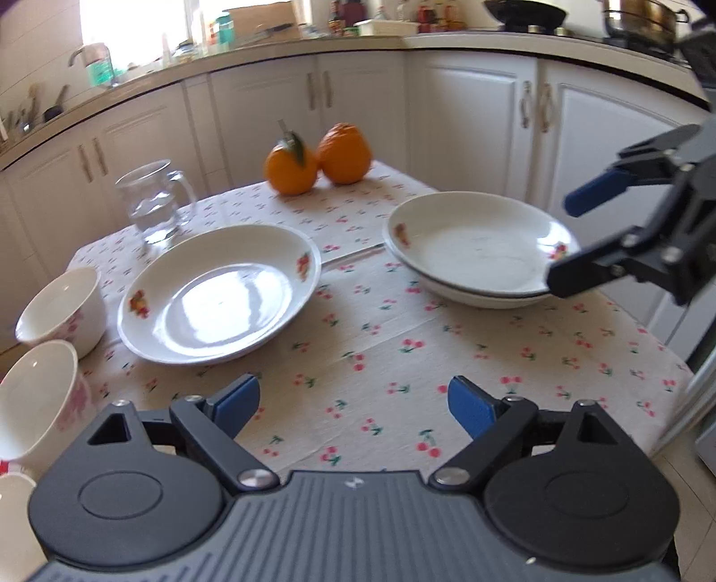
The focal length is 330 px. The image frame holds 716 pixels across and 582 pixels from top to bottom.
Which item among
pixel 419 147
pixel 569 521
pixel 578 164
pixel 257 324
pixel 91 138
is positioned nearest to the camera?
pixel 569 521

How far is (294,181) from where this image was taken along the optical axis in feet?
1.424

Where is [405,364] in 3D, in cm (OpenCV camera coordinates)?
(3.4, 4.3, 22.0)

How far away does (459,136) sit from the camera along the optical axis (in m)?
1.023

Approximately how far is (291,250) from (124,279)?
0.221 meters

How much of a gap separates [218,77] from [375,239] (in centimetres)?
95.0

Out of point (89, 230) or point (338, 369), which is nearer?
point (338, 369)

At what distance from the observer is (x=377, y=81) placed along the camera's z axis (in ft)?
3.568

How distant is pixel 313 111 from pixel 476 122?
57.2cm

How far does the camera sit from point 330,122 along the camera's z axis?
1.119 meters

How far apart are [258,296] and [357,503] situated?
0.250 meters

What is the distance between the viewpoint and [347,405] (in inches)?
7.80

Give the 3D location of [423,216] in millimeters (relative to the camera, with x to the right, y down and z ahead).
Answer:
(70, -87, 330)

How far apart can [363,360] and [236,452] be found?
0.531 ft

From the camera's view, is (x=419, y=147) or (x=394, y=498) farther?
(x=419, y=147)

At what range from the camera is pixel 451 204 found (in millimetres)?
341

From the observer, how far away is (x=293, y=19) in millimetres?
1124

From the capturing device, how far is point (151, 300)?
0.269 m

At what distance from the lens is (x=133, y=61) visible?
957 millimetres

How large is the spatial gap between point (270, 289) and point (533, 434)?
248mm

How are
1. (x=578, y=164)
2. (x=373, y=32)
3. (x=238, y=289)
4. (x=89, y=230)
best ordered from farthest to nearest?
(x=373, y=32) > (x=89, y=230) > (x=578, y=164) > (x=238, y=289)

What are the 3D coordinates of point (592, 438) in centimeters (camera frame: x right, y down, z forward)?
(6.7, 3.9, 7.0)

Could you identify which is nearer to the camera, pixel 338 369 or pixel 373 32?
pixel 338 369
